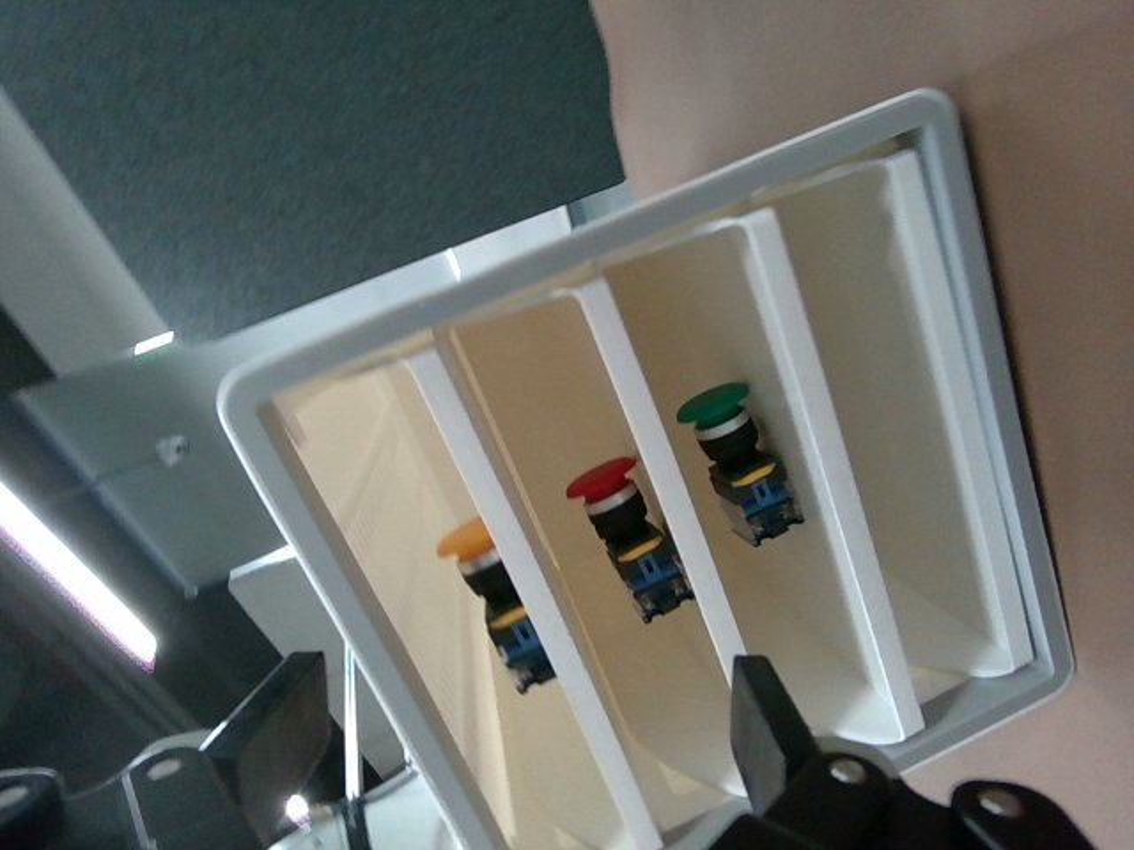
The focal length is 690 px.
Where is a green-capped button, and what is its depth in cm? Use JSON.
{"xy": [714, 406], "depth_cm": 33.6}
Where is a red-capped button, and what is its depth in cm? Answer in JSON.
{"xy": [599, 482], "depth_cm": 33.7}
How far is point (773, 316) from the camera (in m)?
0.267
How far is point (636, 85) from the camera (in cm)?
56.3
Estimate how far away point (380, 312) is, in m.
0.233
